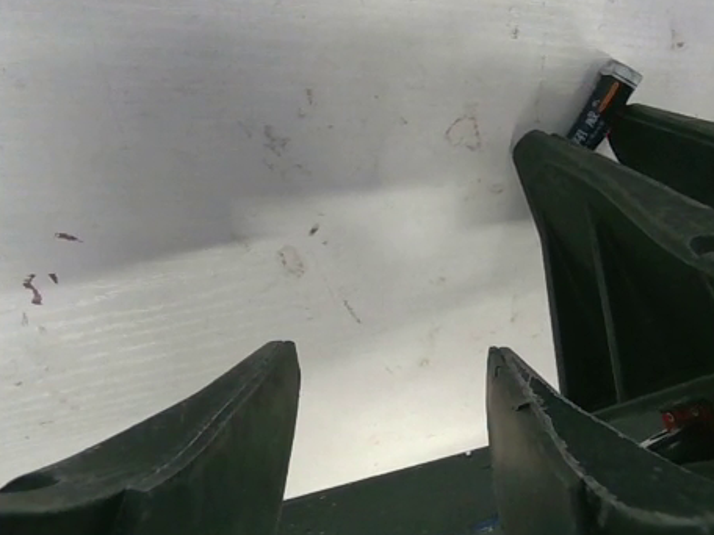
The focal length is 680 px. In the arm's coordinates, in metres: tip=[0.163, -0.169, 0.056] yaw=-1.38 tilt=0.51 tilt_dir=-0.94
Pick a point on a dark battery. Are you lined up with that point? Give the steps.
Dark battery: at (619, 78)
Spot straight below the gripper: (313, 237)
Gap right in the picture ~ 0.092 m
Gap up in the picture ~ 0.031 m
Picture right, in the arm's axes = (cos(yaw), sin(yaw)) = (cos(-1.38), sin(-1.38)) = (0.190, -0.982)
Picture up, in the arm's axes = (-sin(yaw), cos(yaw)) = (0.982, 0.190)
Move = gap right * picture right + gap up * picture up = 0.092 * (0.190, -0.982) + 0.031 * (0.982, 0.190) = (0.048, -0.084) m
Goal = tip + move = (0.163, -0.169) + (0.048, -0.084) = (0.211, -0.253) m
Length of the move = sqrt(0.048**2 + (-0.084)**2) = 0.097 m
Lined up (within 0.02 m)? 0.097 >= 0.02, so no
